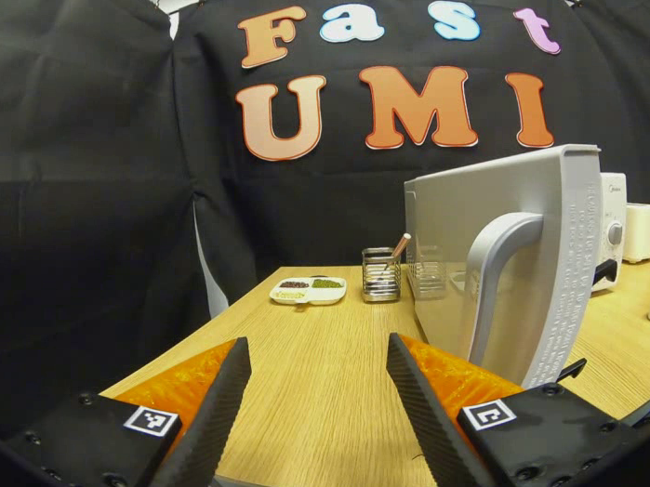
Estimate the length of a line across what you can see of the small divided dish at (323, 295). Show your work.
Physical size ≈ 16.2 cm
Edge pixels: (271, 290), (346, 290)
Size in pixels = 346 - 271 = 75 px
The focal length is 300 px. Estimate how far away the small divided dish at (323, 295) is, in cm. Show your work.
Distance = focal length · physical size / size in pixels = 300 · 16.2 / 75 = 64.8 cm
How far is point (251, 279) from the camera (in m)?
1.114
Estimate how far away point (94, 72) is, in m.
0.603
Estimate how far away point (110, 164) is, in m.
0.668
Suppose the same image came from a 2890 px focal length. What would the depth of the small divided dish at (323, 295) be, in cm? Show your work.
Distance = focal length · physical size / size in pixels = 2890 · 16.2 / 75 = 624.2 cm
